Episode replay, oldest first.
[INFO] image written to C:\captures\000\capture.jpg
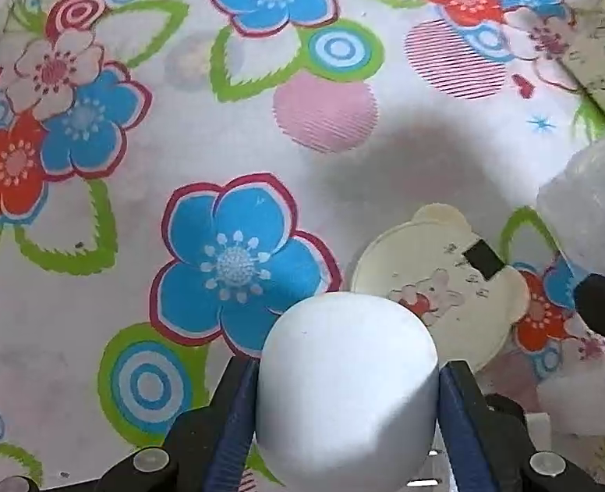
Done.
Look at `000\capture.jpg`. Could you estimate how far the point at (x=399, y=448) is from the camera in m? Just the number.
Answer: 0.106
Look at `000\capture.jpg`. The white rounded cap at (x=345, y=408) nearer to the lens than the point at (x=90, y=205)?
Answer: yes
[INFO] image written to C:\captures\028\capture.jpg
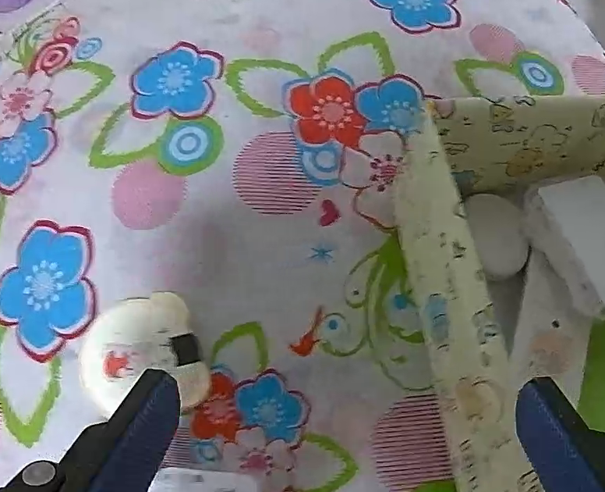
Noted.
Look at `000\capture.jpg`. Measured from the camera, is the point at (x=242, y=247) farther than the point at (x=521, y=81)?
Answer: no
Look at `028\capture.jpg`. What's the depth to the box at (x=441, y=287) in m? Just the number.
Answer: 0.206
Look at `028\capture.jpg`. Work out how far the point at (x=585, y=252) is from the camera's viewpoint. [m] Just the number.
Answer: 0.215
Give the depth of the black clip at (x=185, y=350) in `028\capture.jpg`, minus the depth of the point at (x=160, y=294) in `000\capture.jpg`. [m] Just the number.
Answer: 0.046
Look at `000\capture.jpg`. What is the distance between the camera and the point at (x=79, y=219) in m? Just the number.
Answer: 0.225
